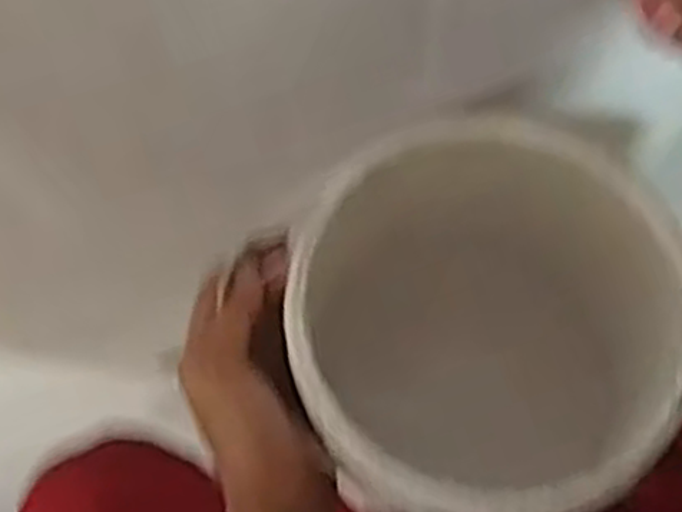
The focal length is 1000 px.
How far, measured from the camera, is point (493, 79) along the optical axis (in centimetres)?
85.0

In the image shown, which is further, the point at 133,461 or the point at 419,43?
the point at 419,43

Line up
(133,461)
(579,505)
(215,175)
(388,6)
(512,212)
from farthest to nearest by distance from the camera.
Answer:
(215,175) → (388,6) → (133,461) → (512,212) → (579,505)

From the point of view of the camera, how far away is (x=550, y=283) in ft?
1.823

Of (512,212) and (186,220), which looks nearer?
(512,212)

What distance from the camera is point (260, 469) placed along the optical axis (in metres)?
0.445

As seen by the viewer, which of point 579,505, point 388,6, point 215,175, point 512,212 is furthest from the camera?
point 215,175

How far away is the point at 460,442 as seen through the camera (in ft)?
1.847

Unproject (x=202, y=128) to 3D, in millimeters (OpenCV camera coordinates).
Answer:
(-112, -104, 824)

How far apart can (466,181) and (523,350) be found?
10.0 centimetres

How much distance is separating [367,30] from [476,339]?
31.0cm

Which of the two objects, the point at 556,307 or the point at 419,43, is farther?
the point at 419,43

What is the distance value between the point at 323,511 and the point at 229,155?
1.584 ft

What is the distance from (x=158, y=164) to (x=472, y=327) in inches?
16.64

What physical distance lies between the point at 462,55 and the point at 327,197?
414 mm

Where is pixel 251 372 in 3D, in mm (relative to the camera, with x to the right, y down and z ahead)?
(-41, 53, 466)

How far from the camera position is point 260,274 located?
0.487 meters

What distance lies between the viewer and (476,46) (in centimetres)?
82.4

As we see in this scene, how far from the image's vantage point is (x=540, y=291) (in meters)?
0.556

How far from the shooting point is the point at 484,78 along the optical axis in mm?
849

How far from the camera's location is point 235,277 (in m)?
0.482

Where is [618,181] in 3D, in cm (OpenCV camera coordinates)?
(13.0, -3.5, 46.4)

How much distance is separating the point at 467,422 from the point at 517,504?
150 millimetres
